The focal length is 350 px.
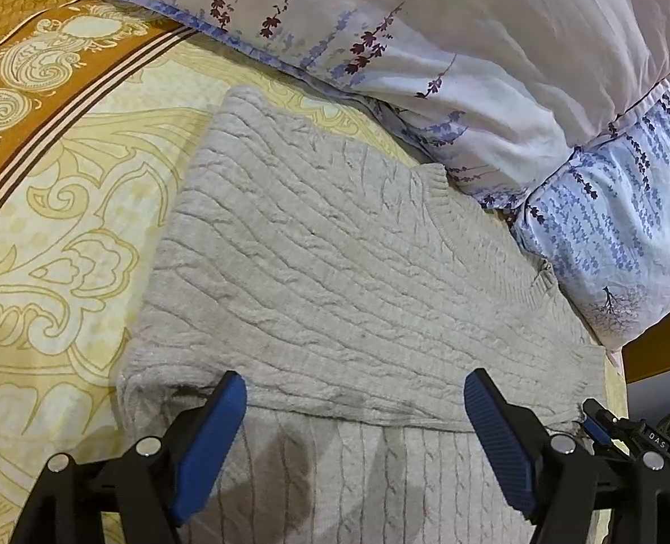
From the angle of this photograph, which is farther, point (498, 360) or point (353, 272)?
point (498, 360)

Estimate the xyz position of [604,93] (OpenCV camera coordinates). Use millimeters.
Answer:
(237, -166, 210)

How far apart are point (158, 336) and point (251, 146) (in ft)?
0.323

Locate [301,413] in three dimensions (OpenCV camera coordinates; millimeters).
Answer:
(-14, 57, 133)

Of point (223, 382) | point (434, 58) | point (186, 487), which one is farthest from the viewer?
point (434, 58)

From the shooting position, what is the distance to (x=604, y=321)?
382 mm

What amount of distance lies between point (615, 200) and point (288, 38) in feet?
1.138

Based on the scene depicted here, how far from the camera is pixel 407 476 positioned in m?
0.149

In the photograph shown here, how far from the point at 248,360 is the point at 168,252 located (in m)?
0.050

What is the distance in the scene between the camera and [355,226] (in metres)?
0.192

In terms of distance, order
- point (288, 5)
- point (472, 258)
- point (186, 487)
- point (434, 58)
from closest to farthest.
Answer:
point (186, 487) → point (288, 5) → point (434, 58) → point (472, 258)

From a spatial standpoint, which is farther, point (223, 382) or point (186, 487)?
point (223, 382)

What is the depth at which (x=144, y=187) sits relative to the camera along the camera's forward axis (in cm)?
13.6

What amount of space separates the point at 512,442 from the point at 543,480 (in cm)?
1.5

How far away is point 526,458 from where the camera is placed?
64mm

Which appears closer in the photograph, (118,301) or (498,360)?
(118,301)

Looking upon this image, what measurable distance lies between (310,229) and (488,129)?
17.4cm

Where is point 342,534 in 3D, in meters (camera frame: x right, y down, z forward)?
(0.001, 0.112, 0.118)

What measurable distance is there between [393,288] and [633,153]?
0.320 m

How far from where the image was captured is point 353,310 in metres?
0.170

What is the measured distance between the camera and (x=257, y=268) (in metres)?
0.145

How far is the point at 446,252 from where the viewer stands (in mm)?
239

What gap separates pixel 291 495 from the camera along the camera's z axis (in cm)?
11.5
